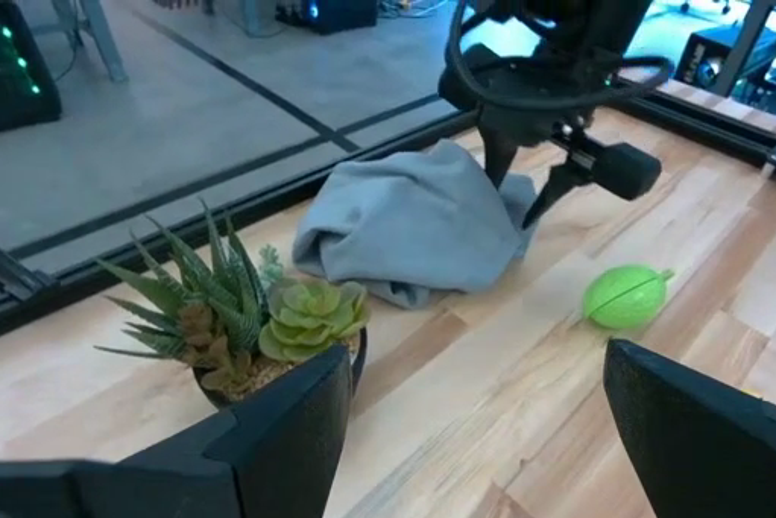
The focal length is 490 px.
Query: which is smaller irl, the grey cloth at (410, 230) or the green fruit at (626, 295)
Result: green fruit
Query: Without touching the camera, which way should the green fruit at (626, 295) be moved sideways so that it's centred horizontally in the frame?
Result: left
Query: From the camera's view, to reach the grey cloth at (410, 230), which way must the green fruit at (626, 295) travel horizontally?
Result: left
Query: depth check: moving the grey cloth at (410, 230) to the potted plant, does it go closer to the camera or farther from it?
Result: closer
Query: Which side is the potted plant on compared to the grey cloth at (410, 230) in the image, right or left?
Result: left
